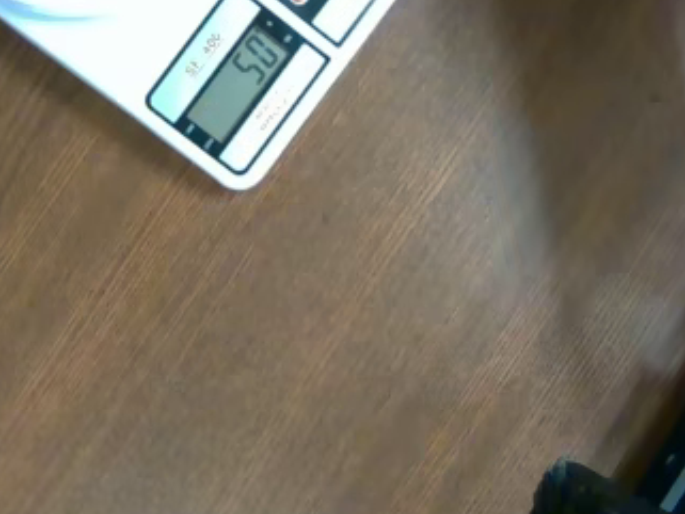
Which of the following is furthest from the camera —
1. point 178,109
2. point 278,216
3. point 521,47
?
point 521,47

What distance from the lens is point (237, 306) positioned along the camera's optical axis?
32.2 cm

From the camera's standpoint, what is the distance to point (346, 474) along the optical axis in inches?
12.97

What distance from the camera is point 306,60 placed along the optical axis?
1.027ft

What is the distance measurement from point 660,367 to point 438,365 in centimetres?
10.6

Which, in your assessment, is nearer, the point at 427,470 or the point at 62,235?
the point at 62,235

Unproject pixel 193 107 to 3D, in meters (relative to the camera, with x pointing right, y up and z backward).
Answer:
(-0.066, 0.066, -0.300)

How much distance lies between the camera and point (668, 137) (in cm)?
35.9

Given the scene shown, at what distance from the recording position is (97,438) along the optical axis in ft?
1.015

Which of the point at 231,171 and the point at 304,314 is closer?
the point at 231,171

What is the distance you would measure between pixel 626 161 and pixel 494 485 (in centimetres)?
16.6

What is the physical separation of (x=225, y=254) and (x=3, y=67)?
0.453ft

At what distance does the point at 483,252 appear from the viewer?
1.123 feet

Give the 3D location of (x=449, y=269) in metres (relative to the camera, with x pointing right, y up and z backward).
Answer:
(0.048, -0.006, -0.339)

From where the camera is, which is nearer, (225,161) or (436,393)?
(225,161)

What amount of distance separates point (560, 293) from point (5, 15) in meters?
0.284

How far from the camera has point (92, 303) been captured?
0.310 metres

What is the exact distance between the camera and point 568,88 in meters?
0.351

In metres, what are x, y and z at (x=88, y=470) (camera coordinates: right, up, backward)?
(-0.118, -0.100, -0.309)

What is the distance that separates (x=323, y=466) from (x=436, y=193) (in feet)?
0.455

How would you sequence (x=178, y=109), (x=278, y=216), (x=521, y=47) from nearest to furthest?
(x=178, y=109)
(x=278, y=216)
(x=521, y=47)

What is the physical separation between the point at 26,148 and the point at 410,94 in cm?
18.3

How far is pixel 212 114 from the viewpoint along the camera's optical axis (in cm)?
30.3
